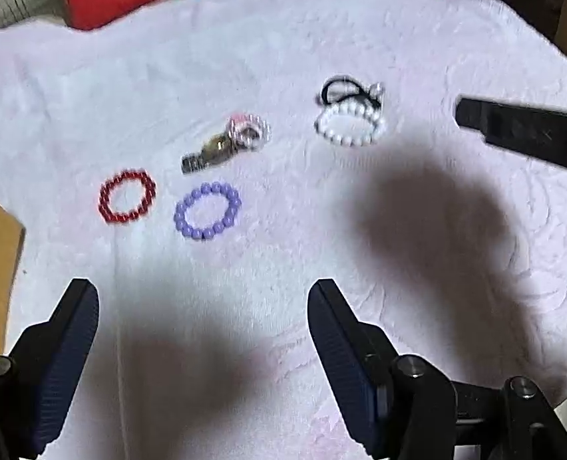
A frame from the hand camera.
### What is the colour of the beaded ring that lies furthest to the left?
Dark red

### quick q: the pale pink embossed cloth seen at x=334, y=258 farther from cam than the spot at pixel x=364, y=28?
No.

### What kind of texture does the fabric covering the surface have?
A raised, quilted-looking pattern

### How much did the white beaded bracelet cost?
The photo does not show what the bracelet cost, so its price cannot be determined.

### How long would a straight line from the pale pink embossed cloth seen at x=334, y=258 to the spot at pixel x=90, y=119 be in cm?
35.3

